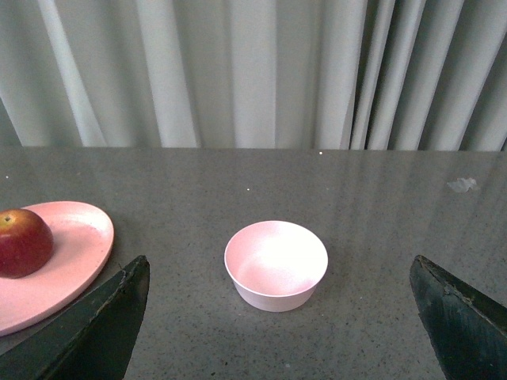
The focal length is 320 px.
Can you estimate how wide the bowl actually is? 11.9 cm
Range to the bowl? 42.3 cm
